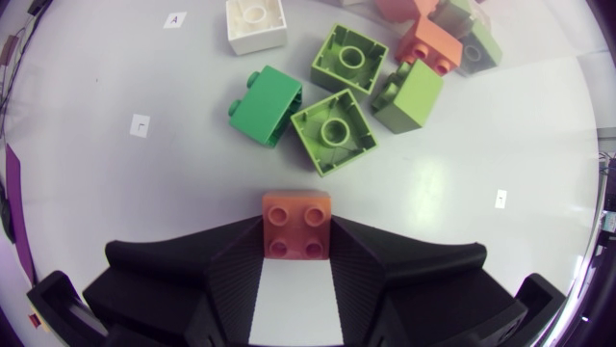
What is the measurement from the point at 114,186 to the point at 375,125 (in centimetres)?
19.1

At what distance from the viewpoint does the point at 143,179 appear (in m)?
0.122

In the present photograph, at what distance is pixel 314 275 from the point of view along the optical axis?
0.121 metres

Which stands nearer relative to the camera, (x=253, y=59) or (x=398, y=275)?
(x=398, y=275)

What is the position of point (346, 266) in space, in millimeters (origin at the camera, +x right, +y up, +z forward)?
(16, -36, 69)

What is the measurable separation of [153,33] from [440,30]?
0.659 ft

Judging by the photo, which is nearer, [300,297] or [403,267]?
[403,267]

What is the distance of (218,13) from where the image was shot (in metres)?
0.122

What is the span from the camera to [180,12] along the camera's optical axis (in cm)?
12.2

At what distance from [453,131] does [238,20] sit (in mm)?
151

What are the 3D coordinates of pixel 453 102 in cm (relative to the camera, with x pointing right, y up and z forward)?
(10.7, 4.1, 12.0)

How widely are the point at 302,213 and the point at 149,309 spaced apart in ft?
0.238

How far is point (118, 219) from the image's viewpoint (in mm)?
123

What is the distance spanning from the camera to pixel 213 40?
12.2 cm

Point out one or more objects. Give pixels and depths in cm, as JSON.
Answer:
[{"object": "dark green brick", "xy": [265, 106], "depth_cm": 9.0}, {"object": "orange brick", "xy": [295, 225], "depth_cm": 9.3}, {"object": "white brick", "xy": [256, 22], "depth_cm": 10.0}]

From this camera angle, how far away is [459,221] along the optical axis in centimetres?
12.1

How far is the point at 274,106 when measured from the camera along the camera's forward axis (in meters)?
0.090
